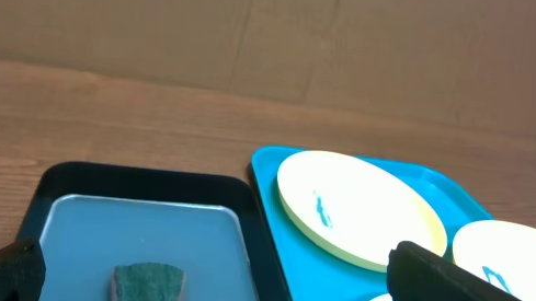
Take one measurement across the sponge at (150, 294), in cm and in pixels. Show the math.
Physical size ≈ 5.0 cm
Endpoints: (111, 294), (183, 294)
Apparent size = 183 - 111 = 72 px
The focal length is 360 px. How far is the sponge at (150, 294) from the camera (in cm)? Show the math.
Distance = focal length × physical size / apparent size = 360 × 5.0 / 72 = 25.0 cm
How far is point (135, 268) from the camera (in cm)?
26.4
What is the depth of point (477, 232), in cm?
38.8
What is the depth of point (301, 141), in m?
0.538
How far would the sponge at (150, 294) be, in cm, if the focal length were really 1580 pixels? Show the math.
Distance = focal length × physical size / apparent size = 1580 × 5.0 / 72 = 109.7 cm
